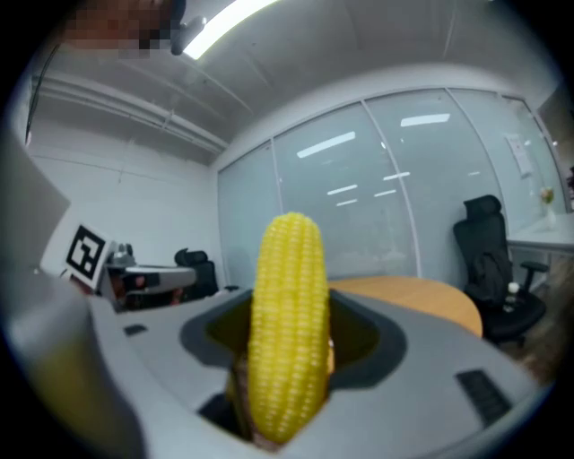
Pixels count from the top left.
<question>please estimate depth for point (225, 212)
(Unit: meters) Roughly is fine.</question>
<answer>Roughly 1.83 m.</answer>
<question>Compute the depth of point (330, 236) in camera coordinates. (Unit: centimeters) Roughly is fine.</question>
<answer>Roughly 113 cm.</answer>
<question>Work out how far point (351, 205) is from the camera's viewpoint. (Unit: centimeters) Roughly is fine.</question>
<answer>Roughly 105 cm.</answer>
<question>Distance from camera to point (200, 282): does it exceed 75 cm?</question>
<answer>Yep.</answer>
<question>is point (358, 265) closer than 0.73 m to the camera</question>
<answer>Nope.</answer>
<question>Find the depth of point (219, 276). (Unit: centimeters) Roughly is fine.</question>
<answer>Roughly 183 cm.</answer>
